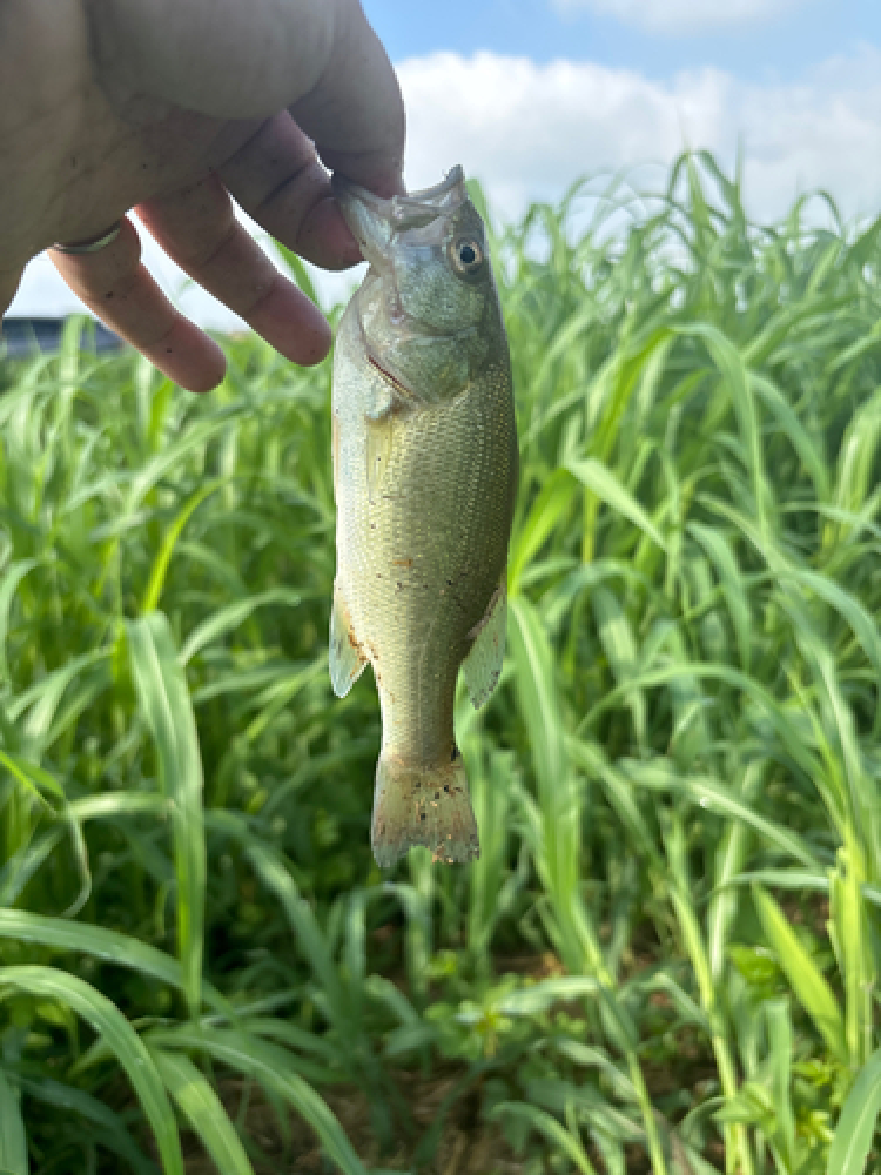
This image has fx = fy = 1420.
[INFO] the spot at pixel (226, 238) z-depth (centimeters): 85
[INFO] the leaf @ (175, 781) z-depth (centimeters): 88
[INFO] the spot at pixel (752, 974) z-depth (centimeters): 94
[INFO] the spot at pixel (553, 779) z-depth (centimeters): 91
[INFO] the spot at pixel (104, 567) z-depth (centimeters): 112
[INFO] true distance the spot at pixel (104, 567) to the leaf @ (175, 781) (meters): 0.29
